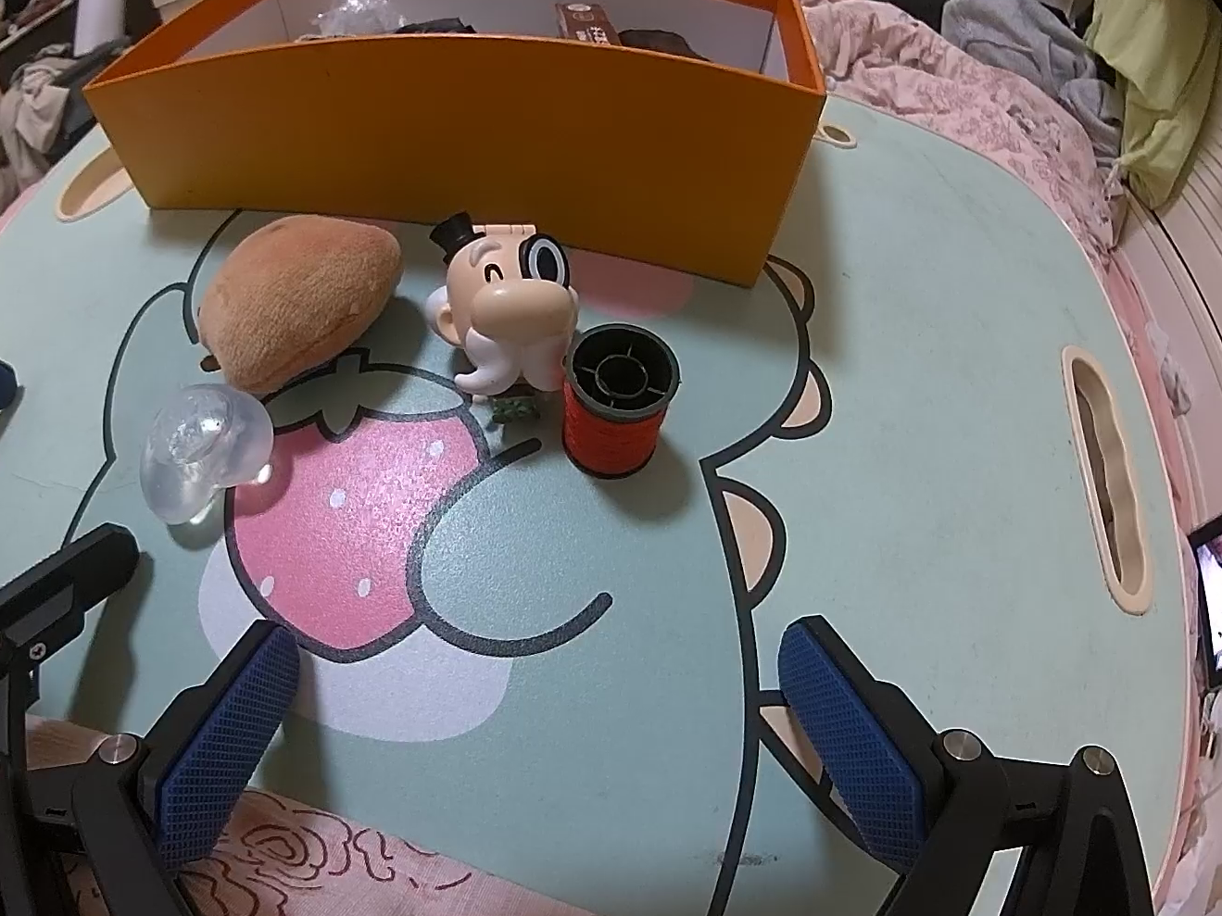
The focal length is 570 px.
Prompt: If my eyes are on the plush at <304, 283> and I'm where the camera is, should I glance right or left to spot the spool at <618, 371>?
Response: right

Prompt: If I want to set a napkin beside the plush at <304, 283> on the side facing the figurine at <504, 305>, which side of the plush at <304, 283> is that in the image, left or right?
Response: right

